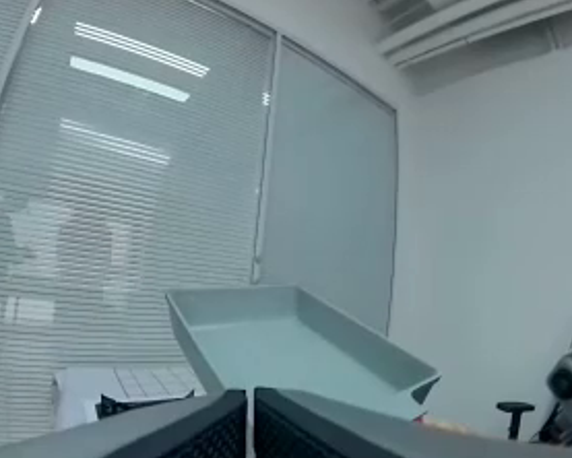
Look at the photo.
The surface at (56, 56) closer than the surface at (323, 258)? yes
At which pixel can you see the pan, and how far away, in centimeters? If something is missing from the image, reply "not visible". (292, 345), 29 cm
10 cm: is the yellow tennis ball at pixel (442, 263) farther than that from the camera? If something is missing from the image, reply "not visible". not visible
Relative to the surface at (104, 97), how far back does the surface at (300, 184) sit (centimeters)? about 53 cm
